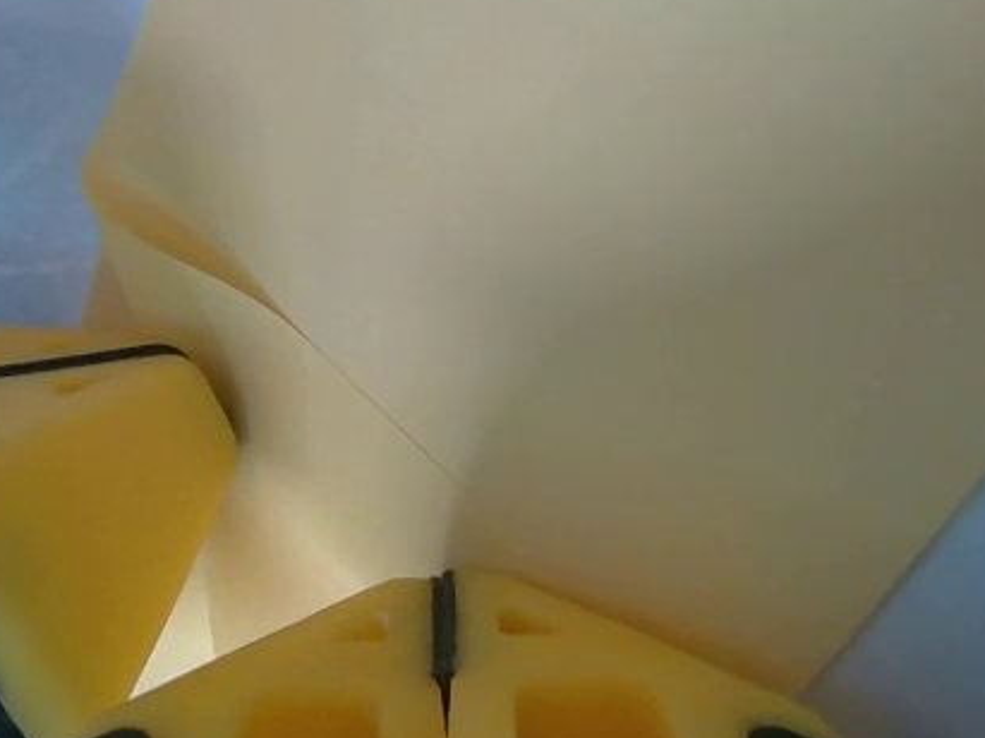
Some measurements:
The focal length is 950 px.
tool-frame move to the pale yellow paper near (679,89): 18 mm right, 53 mm up and 5 mm forward
